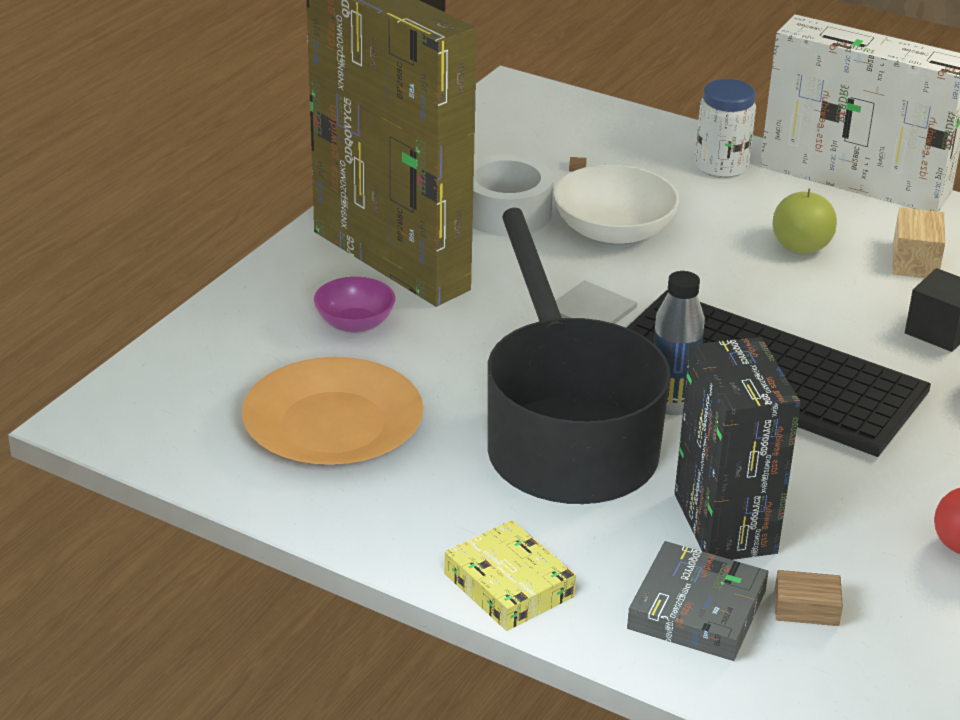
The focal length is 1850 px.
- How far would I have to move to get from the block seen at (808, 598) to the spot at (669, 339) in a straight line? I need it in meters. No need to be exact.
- Roughly 0.3 meters.
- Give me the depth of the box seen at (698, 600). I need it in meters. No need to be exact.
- Roughly 1.6 meters.
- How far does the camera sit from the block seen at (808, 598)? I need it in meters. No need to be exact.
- Roughly 1.6 meters.
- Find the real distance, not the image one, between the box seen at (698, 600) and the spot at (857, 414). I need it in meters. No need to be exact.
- Roughly 0.3 meters.
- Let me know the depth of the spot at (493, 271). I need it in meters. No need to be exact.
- Roughly 2.0 meters.
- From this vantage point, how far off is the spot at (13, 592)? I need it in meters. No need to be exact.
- Roughly 2.9 meters.
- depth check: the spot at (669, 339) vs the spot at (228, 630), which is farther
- The spot at (228, 630).
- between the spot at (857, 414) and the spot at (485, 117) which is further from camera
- The spot at (485, 117).
